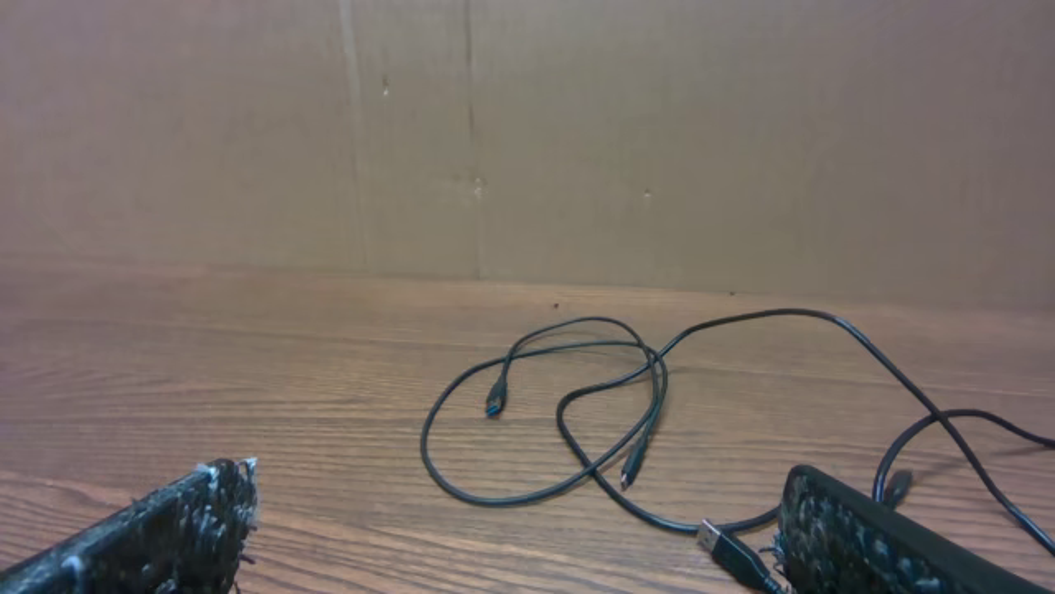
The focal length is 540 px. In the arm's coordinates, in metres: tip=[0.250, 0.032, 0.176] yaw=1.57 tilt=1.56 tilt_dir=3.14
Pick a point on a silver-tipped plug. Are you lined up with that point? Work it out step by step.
Silver-tipped plug: pixel (722, 545)
Going straight down, the gripper lands: below the picture
Error right in the picture ≈ 0.107 m
Error up in the picture ≈ 0.135 m
Picture right, in the arm's axes = (cos(yaw), sin(yaw)) = (cos(1.57), sin(1.57)) = (0.001, 1.000)
Picture up, in the arm's axes = (-sin(yaw), cos(yaw)) = (-1.000, 0.001)
Move = error right · picture right + error up · picture up = 0.107 · (0.001, 1.000) + 0.135 · (-1.000, 0.001) = (-0.135, 0.107) m
New position = tip + move = (0.250, 0.032) + (-0.135, 0.107) = (0.115, 0.139) m
Distance to move = √((-0.135)² + 0.107²) = 0.172 m
Lined up (within 0.02 m)? 0.172 ≥ 0.02, so no
